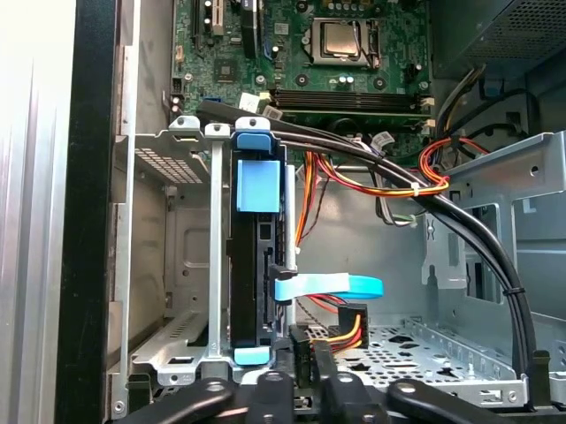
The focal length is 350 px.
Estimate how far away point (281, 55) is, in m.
0.328
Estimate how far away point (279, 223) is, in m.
0.183
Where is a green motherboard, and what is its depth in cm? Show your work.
Pixel: (382, 34)
Edge pixels: (172, 78), (428, 78)
Apparent size = 428 − 172 = 256 px
Actual size ≈ 24.1 cm
Depth = focal length × actual size / apparent size = 350 × 24.1 / 256 = 32.9 cm
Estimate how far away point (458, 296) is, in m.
0.288
